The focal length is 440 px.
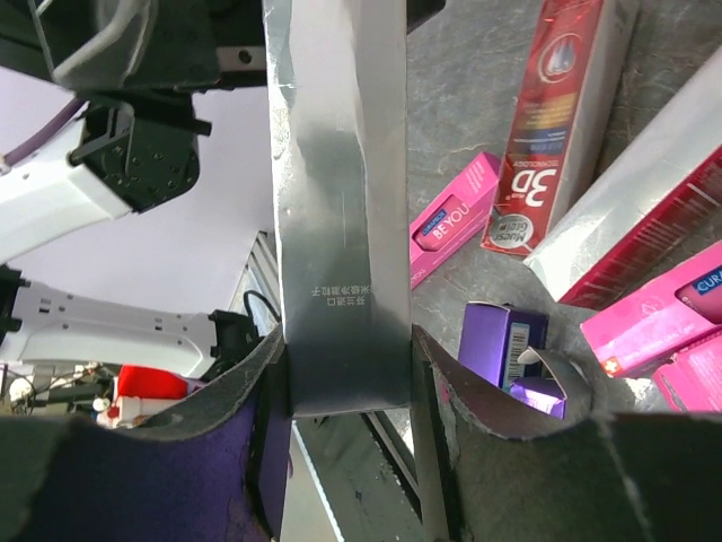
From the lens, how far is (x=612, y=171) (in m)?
0.255

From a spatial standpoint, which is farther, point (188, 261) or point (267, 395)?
point (188, 261)

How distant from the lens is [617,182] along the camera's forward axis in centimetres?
25.1

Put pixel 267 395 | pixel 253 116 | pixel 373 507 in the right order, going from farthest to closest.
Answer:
pixel 253 116, pixel 373 507, pixel 267 395

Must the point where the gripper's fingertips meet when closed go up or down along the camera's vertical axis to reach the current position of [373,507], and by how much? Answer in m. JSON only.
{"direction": "down", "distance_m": 0.226}

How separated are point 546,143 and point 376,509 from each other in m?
0.385

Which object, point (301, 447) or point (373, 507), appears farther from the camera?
point (301, 447)

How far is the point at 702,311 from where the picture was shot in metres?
0.234

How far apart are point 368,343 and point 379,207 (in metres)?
0.039

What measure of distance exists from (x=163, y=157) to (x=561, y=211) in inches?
10.58

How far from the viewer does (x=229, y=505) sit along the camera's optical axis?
0.068 metres

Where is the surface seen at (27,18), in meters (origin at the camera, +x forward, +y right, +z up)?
(0.216, -0.163, 0.125)

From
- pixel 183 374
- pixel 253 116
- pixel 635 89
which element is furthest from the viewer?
pixel 253 116

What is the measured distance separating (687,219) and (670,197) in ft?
0.099

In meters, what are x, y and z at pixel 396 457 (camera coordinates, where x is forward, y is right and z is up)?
(0.450, 0.038, -0.190)

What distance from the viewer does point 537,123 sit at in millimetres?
327

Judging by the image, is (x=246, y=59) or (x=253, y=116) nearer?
(x=246, y=59)

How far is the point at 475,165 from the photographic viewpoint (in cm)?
37.6

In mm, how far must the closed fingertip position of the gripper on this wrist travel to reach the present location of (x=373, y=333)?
22

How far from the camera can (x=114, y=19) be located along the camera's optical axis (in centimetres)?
13.8

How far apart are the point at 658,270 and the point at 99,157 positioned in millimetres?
363

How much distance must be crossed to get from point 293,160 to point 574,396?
9.59 inches

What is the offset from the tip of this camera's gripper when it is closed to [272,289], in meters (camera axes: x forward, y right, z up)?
(0.602, -0.145, -0.009)

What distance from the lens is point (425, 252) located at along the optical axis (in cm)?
41.5

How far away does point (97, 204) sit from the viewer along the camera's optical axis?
11.95 inches

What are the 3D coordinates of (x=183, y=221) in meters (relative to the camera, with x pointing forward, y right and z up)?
(0.769, -0.307, 0.088)

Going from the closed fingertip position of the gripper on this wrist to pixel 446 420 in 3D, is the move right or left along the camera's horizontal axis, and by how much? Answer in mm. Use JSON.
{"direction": "right", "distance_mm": 18}
